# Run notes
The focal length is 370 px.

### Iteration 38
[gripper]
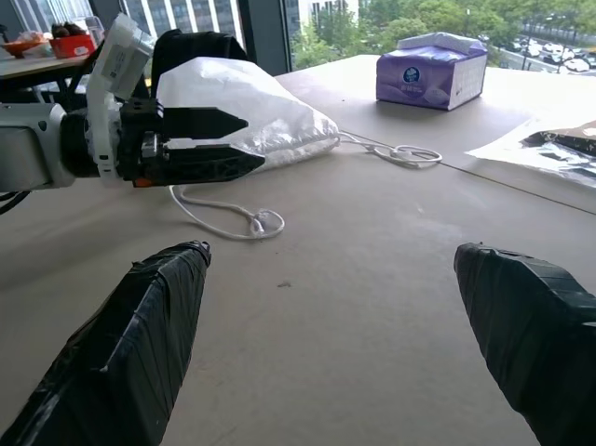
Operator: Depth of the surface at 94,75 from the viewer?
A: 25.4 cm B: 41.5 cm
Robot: A
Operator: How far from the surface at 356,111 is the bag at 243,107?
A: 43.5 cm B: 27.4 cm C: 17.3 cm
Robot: C
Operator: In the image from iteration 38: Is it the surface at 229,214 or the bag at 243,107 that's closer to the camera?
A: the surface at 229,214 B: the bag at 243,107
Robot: A

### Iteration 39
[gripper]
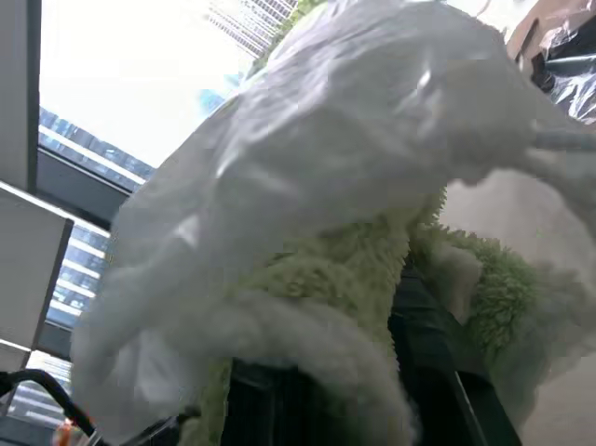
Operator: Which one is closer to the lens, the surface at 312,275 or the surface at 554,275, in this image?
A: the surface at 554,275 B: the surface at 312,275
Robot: B
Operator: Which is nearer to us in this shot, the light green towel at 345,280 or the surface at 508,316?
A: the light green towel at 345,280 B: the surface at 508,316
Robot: A
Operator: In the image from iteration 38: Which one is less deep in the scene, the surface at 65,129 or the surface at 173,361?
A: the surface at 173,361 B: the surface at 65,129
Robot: A
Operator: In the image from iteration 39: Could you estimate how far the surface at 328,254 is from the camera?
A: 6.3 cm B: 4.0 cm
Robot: A
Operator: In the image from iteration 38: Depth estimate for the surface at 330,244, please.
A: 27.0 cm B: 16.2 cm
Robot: A
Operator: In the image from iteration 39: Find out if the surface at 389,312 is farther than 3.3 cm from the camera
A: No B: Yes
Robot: B
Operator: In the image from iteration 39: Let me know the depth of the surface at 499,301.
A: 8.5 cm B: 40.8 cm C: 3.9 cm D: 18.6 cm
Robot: A
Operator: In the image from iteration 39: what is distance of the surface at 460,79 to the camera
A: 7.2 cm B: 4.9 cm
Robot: A
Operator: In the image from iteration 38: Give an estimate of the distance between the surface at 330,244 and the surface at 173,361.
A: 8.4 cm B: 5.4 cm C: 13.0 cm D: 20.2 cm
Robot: D
